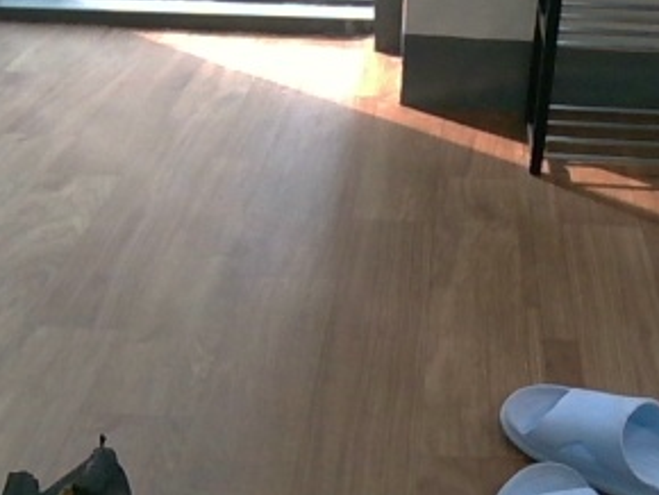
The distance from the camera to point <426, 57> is 140.4 cm.
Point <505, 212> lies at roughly 116.8 cm from the camera.
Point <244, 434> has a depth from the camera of 82.9 cm.
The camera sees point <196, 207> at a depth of 121.8 cm.
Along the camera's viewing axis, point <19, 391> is 90.1 cm out.
